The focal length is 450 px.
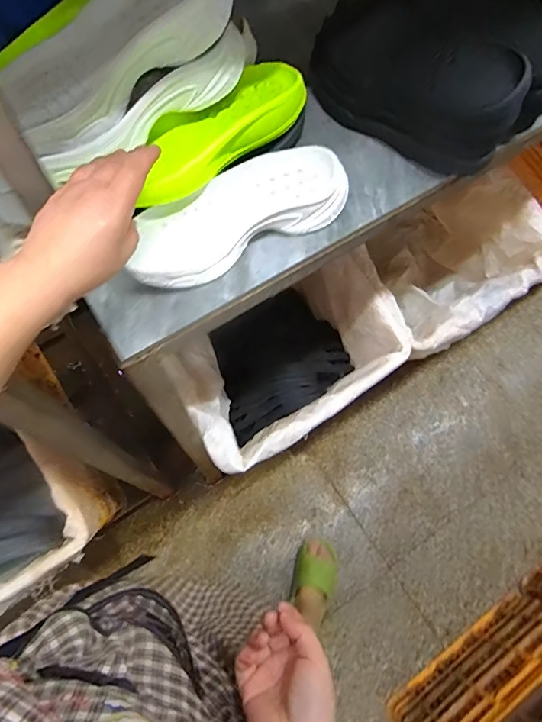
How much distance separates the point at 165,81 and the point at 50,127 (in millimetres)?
121

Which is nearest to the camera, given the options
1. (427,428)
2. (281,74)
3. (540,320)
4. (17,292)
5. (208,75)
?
(17,292)

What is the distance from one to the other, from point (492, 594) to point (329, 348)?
0.79 m

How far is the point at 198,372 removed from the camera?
0.91 meters

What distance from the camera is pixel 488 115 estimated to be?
1.489ft

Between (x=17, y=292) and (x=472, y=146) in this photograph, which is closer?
(x=17, y=292)

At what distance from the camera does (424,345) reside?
963 mm

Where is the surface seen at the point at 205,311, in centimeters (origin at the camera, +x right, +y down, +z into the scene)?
(-6.8, -5.1, 47.2)

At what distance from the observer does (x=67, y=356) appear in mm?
1479

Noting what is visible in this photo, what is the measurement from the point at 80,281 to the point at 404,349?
0.74 m

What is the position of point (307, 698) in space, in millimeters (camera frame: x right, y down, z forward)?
(28, 264, 355)

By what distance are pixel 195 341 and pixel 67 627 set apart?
0.57 metres

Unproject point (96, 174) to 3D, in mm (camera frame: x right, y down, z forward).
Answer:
(-137, -146, 357)

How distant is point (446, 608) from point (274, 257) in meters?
1.14

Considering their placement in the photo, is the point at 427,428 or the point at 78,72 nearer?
the point at 78,72

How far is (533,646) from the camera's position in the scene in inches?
37.05

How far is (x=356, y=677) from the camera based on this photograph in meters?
1.14

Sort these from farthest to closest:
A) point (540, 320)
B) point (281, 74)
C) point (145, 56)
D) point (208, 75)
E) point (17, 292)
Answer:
point (540, 320) → point (281, 74) → point (208, 75) → point (145, 56) → point (17, 292)

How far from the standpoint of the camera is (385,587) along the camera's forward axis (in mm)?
1227

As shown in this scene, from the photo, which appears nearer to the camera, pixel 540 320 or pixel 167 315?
pixel 167 315

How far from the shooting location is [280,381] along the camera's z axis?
111.5cm

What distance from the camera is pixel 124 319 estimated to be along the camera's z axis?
0.47 metres

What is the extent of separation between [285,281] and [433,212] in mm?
935
